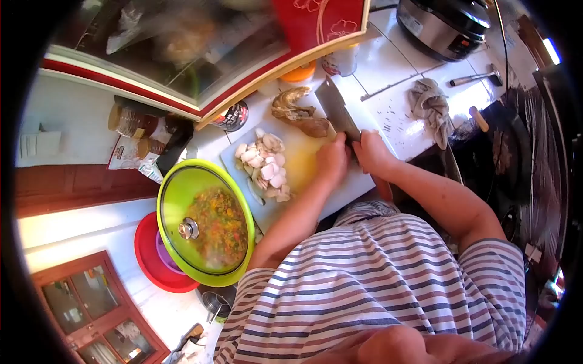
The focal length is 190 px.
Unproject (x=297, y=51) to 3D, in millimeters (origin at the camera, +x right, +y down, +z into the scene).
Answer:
(-7, -291, 339)

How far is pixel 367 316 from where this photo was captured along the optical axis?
13.2cm

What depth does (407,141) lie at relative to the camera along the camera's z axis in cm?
43.9

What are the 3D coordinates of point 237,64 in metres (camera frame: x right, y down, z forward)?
(-0.132, -0.244, 0.313)

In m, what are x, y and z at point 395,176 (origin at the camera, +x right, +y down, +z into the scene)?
(0.171, -0.011, 0.309)

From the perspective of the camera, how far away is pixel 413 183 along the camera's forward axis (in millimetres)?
286

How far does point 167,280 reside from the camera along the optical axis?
1.176 m

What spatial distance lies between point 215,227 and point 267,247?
24.4 cm

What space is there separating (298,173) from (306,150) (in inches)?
2.48

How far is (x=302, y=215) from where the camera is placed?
1.158 feet

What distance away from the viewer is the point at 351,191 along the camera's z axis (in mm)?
466

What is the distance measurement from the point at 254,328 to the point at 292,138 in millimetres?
431

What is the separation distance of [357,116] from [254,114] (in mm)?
281

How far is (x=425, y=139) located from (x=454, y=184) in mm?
253

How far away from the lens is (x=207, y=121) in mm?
371

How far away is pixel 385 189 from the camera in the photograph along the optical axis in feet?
1.201

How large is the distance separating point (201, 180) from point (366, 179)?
49.5 cm

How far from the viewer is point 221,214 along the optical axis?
0.482 m
